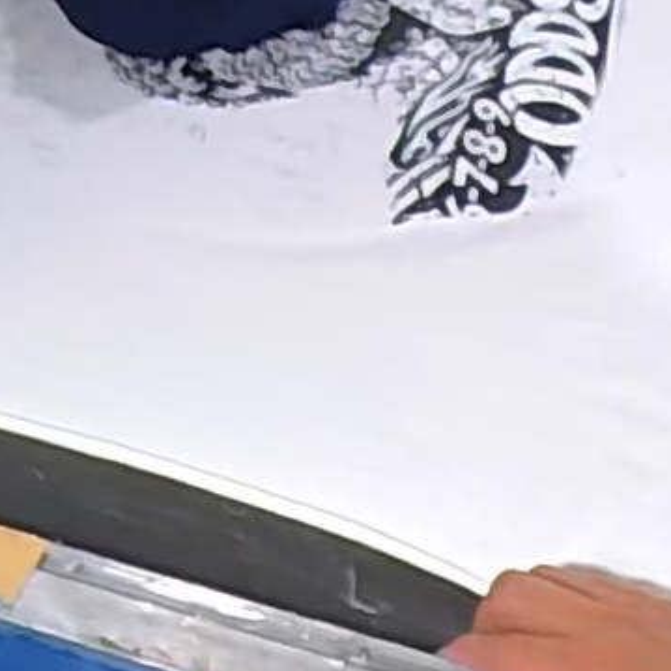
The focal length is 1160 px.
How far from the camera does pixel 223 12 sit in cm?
68.6

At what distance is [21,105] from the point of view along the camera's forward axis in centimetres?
67.8

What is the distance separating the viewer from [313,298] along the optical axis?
61.2 cm

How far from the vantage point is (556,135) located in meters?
0.66

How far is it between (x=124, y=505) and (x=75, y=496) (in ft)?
0.08

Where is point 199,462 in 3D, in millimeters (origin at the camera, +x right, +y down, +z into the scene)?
(-65, 60, 559)

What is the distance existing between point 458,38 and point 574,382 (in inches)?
9.49

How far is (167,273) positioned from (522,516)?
0.23m

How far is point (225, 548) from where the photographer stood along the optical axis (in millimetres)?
539

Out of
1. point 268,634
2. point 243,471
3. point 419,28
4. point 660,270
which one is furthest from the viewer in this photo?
point 419,28

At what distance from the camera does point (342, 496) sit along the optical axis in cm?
54.9

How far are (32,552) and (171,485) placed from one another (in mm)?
73

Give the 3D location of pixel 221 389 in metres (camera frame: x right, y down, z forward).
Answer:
(-0.057, 0.027, 0.581)

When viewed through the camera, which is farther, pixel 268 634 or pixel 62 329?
pixel 62 329

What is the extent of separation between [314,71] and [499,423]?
0.824 feet

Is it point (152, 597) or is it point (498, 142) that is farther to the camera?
point (498, 142)

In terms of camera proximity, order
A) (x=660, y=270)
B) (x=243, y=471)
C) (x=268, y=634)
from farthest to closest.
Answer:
(x=660, y=270)
(x=243, y=471)
(x=268, y=634)

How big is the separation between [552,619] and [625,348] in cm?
17.6

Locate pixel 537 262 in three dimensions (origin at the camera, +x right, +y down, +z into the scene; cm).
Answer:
(10.8, -3.9, 61.8)

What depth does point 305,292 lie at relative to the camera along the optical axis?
61.4 cm

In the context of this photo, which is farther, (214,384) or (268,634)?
(214,384)

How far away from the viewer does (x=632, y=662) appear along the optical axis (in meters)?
0.44

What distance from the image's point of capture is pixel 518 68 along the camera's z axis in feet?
2.26
